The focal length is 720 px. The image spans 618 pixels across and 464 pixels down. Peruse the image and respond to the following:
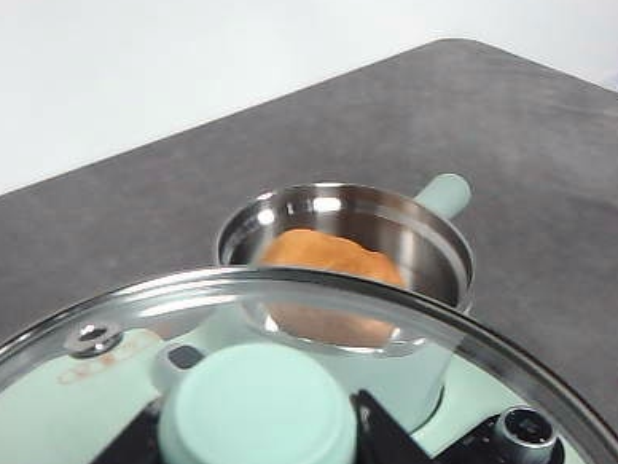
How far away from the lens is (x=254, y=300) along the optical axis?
0.614 feet

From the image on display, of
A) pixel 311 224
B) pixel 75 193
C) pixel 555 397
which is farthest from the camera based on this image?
pixel 75 193

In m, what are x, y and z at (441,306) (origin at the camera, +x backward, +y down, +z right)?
(-0.183, 0.019, 0.033)

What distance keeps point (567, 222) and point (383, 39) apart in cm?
42.1

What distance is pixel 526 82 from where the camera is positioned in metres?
1.003

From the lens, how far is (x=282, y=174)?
2.558 ft

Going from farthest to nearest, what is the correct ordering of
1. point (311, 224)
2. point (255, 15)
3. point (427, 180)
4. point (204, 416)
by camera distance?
point (255, 15)
point (427, 180)
point (311, 224)
point (204, 416)

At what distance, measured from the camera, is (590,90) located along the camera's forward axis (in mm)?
987

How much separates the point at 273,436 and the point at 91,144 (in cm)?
72.3

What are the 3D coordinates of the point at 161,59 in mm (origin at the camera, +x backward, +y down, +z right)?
(-789, -189, -162)

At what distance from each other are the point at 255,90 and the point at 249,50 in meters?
0.055

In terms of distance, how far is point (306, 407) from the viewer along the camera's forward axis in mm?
108

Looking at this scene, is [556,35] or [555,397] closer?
[555,397]

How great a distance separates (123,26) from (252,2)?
16.9 centimetres

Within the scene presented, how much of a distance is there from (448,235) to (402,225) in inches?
1.40

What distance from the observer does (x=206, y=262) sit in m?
0.650

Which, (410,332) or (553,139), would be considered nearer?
(410,332)

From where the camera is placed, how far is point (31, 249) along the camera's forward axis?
653 millimetres

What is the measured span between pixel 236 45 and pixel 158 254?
1.031 ft

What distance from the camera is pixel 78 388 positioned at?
0.518ft

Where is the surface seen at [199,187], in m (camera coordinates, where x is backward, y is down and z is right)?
(-0.750, -0.047, -0.114)

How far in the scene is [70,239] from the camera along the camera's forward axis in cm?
66.7

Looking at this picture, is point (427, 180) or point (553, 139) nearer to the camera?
point (427, 180)
